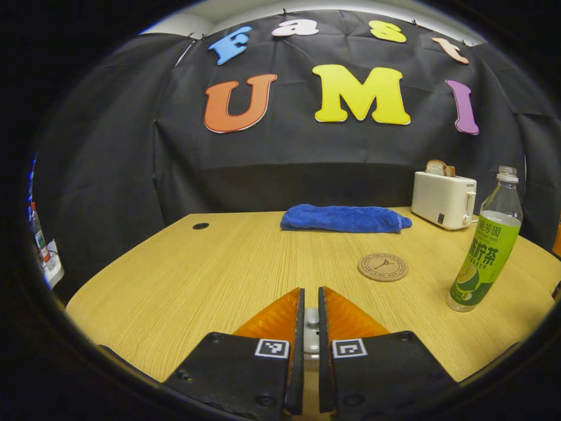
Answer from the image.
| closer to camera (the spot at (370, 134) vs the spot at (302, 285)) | The spot at (302, 285). |
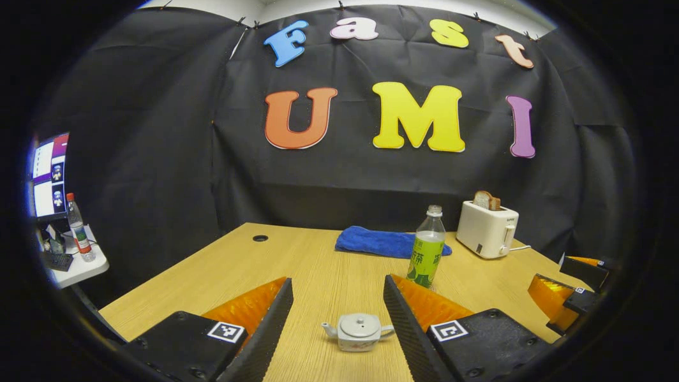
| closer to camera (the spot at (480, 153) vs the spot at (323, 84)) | The spot at (480, 153). |
